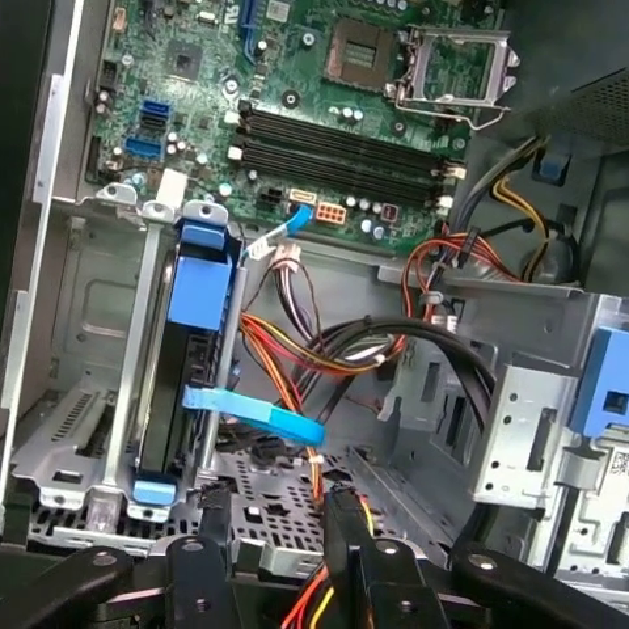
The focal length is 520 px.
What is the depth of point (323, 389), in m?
0.37
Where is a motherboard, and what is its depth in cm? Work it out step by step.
Pixel: (264, 98)
Endpoints: (102, 60), (469, 134)
Span in pixels = √((469 − 102)² + (134 − 60)²) = 374 px
Physical span ≈ 24.1 cm
Distance = focal length × physical span / span in pixels = 520 × 24.1 / 374 = 33.5 cm
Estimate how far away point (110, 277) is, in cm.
34.8
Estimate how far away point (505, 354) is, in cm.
27.0
